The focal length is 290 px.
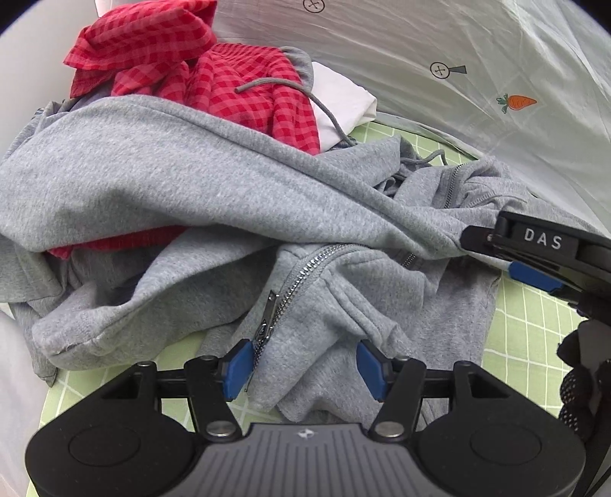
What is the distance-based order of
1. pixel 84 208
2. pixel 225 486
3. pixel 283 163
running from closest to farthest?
pixel 225 486 → pixel 84 208 → pixel 283 163

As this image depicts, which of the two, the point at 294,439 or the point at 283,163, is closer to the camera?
the point at 294,439

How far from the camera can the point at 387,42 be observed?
0.269 meters

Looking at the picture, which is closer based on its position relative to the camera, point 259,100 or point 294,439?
point 294,439

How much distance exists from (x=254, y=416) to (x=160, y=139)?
0.182 metres

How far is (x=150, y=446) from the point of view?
0.160 feet

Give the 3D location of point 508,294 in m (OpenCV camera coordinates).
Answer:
(0.227, 0.017, 0.259)

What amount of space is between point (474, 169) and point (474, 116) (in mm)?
190

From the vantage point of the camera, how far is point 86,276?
0.161m

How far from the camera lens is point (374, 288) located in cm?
16.7

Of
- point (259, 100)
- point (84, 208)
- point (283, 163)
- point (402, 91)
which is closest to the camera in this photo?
point (84, 208)

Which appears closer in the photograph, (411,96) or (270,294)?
(270,294)

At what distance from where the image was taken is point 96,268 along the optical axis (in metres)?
0.163

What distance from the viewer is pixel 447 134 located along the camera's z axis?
362mm

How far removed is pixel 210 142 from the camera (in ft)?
0.440

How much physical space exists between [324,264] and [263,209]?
4.2cm

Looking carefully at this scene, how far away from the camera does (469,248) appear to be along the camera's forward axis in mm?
154

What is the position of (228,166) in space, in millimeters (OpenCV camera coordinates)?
(-39, -58, 136)

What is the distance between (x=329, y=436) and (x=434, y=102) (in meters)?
0.442

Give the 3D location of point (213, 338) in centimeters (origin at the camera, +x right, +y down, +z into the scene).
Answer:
(-6.4, 4.2, 19.2)

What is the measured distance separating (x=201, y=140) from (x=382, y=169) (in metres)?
0.163

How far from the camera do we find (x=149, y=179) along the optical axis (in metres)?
0.112

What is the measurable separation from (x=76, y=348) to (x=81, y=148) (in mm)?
100
